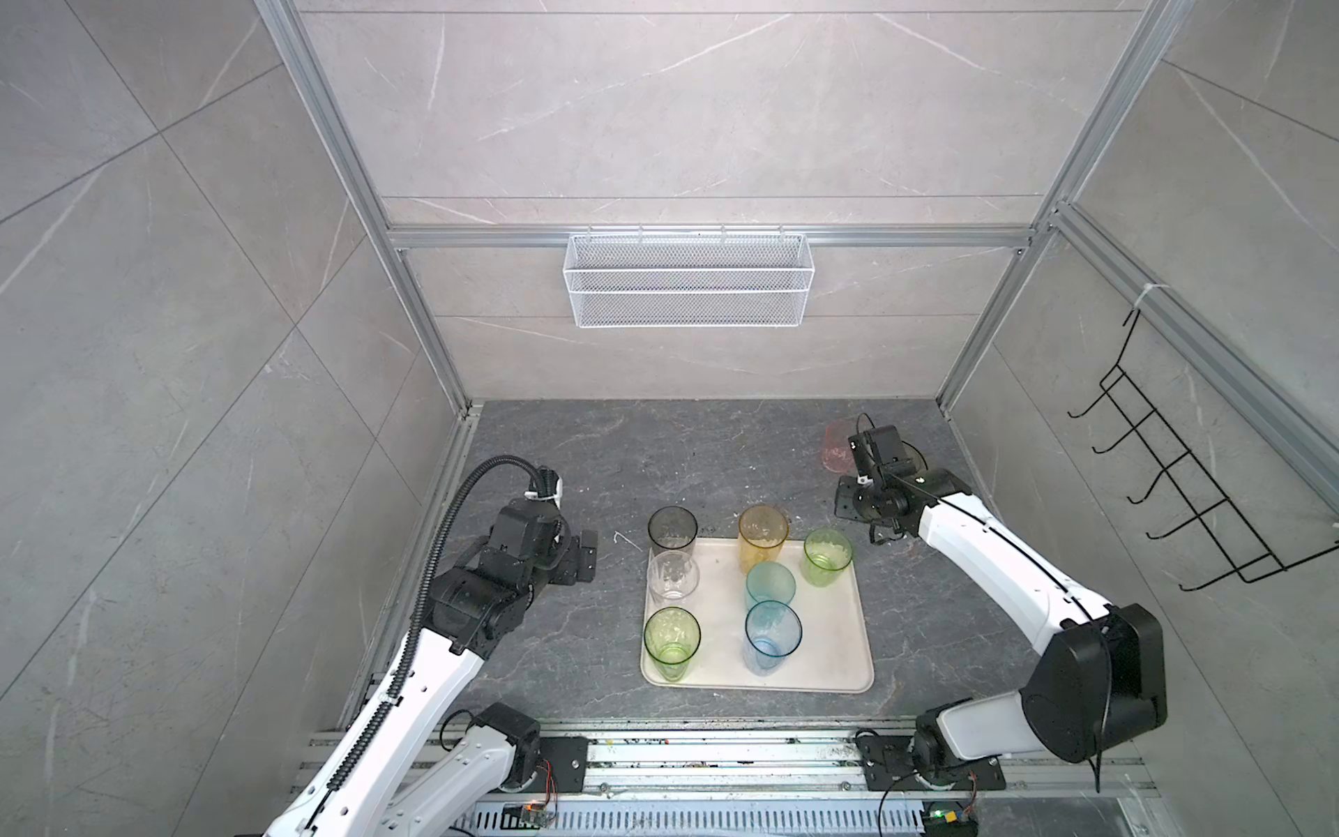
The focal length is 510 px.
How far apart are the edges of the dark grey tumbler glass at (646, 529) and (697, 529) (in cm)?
8.8
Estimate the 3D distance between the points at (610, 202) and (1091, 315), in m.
0.843
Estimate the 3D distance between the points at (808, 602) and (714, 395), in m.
0.557
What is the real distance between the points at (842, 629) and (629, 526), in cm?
43.4
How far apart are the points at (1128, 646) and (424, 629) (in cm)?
63.1
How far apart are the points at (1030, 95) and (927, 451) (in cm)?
66.7
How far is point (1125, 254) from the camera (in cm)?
77.4
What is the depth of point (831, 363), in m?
1.214
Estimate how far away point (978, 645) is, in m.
0.867
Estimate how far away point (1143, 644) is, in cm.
42.7
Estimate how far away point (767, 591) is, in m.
0.901
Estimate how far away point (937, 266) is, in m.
1.008
